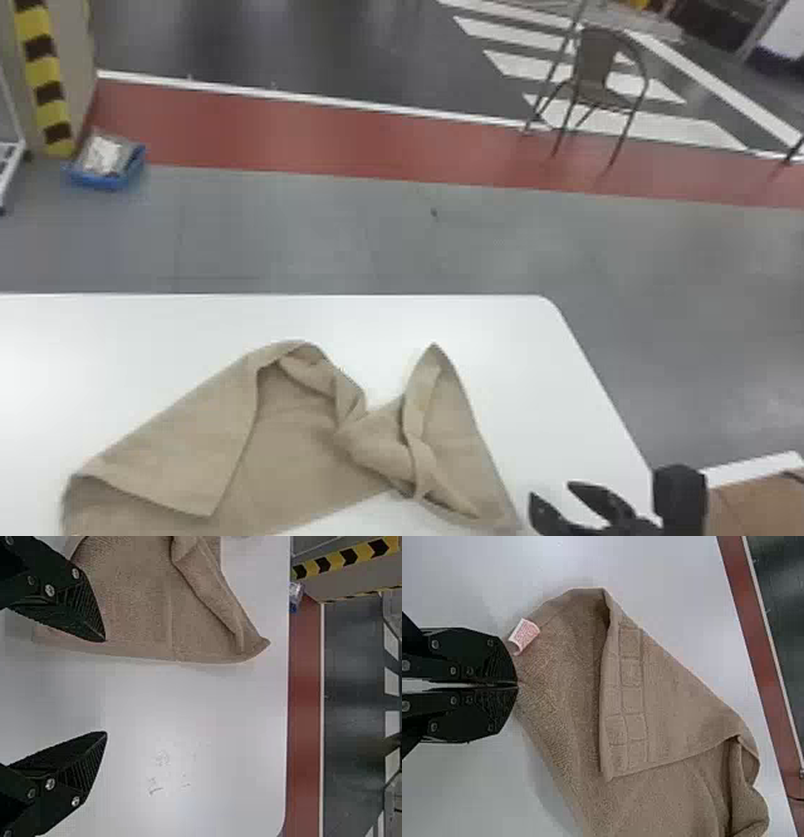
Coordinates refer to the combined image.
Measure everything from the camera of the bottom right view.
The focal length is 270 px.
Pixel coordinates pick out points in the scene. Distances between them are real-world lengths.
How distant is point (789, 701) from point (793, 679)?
1.090 ft

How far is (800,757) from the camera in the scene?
3.020m

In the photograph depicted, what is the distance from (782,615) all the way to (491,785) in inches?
144.14

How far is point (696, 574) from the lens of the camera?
16.14 inches

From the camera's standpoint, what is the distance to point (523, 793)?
0.277 m

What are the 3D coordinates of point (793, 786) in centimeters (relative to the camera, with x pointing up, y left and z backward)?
(-105.2, -200.4, -280.2)

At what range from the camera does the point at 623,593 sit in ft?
1.048

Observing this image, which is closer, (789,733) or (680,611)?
(680,611)

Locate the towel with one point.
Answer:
[567, 681]

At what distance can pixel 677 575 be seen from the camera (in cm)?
38.1

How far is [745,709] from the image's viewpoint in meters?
0.472

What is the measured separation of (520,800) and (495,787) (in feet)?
0.097

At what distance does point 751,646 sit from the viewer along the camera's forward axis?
241.4cm

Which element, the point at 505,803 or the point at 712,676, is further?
the point at 712,676

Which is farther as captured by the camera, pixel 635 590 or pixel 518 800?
pixel 635 590

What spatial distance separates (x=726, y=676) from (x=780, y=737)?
2.796 metres

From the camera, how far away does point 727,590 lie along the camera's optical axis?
463 millimetres

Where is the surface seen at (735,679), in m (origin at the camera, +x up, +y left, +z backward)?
(0.012, -0.226, -0.457)
